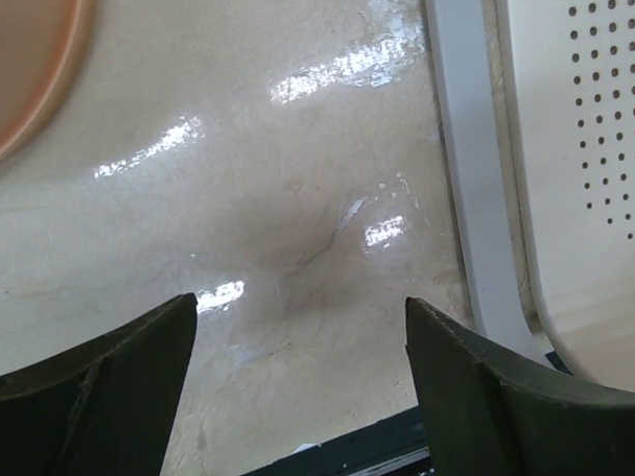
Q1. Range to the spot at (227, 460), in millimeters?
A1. 234 mm.

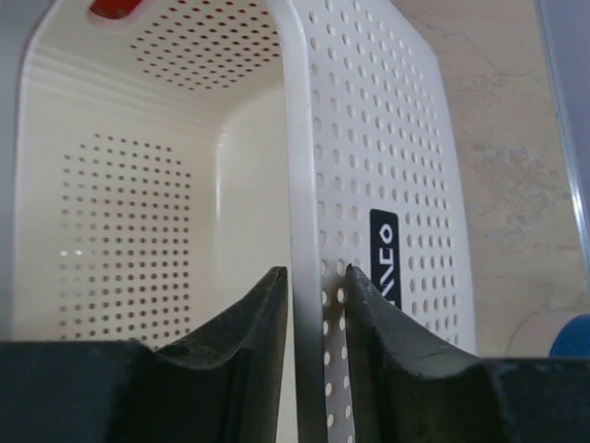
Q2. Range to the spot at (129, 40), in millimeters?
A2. 292 mm.

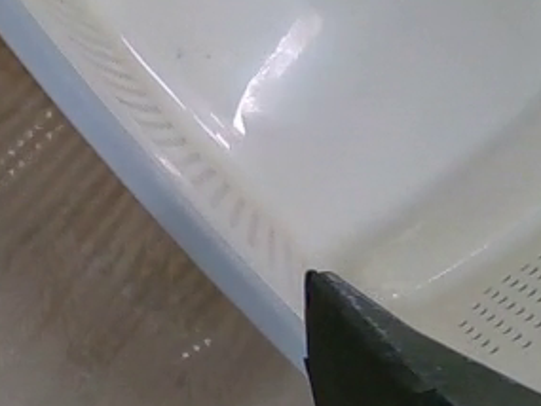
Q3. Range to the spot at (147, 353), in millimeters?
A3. 378 mm.

